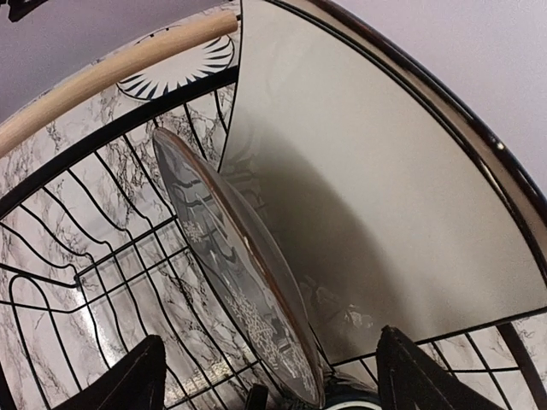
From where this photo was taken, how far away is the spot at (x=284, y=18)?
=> 130 mm
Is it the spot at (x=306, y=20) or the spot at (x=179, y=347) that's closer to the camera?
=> the spot at (x=306, y=20)
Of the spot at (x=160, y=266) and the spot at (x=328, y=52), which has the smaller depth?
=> the spot at (x=328, y=52)
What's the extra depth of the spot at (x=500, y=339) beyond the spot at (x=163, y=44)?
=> 92 mm
